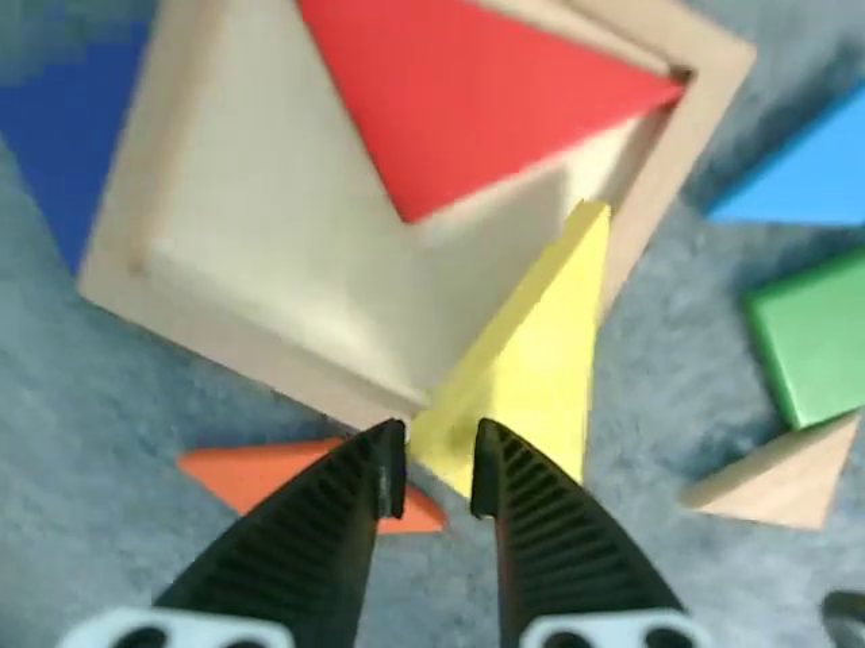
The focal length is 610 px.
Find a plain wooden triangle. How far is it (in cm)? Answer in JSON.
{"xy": [783, 479], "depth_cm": 15.3}
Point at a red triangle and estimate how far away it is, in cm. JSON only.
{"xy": [458, 95], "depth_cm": 13.6}
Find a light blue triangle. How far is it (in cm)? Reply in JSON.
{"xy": [804, 176], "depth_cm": 13.4}
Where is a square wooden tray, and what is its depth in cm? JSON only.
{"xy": [270, 231], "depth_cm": 15.4}
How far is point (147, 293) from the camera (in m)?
0.158
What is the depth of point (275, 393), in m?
0.170
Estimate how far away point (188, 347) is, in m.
0.161
